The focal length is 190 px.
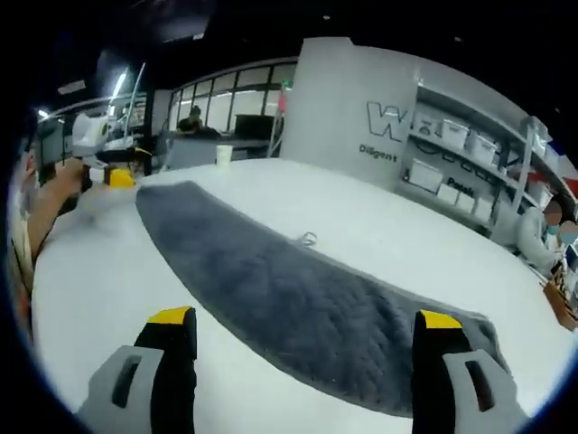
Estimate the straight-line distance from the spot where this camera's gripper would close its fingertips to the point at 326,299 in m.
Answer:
0.08

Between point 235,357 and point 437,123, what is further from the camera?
point 437,123

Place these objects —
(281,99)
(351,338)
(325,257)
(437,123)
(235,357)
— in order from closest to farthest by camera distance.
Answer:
(235,357)
(351,338)
(325,257)
(437,123)
(281,99)

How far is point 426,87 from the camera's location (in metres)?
1.22

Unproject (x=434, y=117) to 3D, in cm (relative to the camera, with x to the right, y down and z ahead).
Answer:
(172.4, -136.6, 168.9)

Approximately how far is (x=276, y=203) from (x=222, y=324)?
32.9 cm

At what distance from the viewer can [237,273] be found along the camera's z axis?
21.6 cm

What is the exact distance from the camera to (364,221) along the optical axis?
18.05 inches

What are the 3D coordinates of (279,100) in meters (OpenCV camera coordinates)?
(-0.281, -1.759, 2.282)

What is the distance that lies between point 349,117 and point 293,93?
918 mm

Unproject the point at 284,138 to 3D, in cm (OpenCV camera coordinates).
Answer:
(-23.0, -129.7, 265.7)

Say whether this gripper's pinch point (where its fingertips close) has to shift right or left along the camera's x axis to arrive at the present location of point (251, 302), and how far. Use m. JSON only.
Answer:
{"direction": "left", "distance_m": 0.061}

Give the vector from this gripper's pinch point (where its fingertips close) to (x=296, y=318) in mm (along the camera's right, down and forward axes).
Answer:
(-14, 38, 47)

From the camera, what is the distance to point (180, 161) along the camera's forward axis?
217.6 centimetres

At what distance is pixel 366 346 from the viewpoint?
15.1cm

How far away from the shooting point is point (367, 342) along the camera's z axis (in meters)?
0.16

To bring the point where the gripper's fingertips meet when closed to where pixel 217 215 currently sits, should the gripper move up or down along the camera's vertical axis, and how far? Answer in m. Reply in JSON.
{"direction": "up", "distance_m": 0.073}

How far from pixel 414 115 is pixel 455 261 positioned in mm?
1927

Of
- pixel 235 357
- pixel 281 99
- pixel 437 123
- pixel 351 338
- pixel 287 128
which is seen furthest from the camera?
pixel 287 128

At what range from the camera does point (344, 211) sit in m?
0.49

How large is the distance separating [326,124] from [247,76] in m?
2.62

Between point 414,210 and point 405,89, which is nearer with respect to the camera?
point 414,210

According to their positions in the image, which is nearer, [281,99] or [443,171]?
[443,171]

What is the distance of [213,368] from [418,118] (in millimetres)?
2301

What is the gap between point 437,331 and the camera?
6.6 cm

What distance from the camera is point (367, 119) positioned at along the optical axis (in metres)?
2.18

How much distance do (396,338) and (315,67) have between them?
309.5 cm
